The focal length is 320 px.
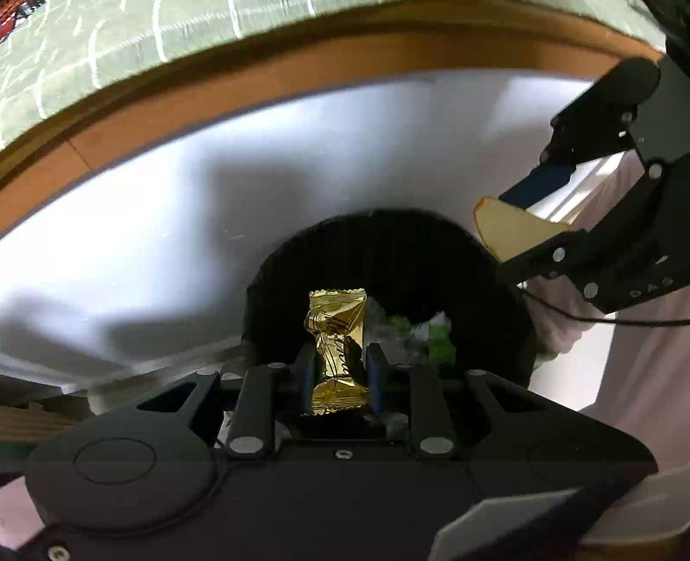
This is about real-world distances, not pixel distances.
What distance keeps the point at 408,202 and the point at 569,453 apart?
33.1cm

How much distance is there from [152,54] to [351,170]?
205mm

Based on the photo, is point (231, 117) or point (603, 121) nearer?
point (603, 121)

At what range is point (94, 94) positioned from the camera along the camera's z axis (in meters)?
0.085

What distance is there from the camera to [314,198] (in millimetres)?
294

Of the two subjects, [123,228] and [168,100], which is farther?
[123,228]

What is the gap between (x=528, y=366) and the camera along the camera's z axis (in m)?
0.298

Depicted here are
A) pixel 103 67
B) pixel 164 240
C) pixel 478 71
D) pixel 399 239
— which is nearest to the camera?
pixel 103 67

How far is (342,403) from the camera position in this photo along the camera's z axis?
0.461ft

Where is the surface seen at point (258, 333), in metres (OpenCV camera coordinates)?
(-0.084, 0.051, 0.305)

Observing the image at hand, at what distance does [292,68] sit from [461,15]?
3.70 inches

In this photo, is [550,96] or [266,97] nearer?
[266,97]

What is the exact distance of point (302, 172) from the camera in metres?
0.255

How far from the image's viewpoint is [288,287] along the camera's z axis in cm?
34.8

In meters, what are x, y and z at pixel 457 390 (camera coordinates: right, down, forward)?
(0.033, 0.032, 0.088)

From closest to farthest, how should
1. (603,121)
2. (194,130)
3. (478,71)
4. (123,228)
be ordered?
(603,121), (194,130), (478,71), (123,228)

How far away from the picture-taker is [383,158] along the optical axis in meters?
0.272

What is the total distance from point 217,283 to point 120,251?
136 millimetres

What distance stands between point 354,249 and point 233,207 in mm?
147

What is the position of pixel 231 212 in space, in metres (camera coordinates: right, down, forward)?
(-0.099, -0.059, 0.268)

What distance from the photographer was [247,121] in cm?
18.8

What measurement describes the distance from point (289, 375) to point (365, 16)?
15.0cm

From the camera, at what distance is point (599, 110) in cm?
11.9
